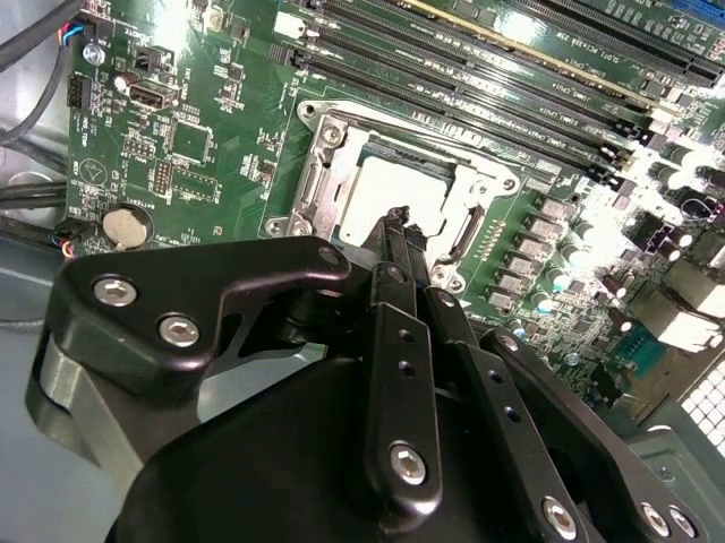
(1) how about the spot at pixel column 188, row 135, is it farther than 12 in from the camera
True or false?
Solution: False.
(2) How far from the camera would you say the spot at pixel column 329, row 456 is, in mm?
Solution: Around 68 mm.
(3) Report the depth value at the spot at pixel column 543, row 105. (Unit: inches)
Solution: Around 7.3 in.
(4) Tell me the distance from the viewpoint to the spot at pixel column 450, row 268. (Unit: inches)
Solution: Around 8.5 in.
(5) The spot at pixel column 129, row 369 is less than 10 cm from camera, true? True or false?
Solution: True.
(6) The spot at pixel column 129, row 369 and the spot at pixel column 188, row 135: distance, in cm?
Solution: Around 15.1 cm.
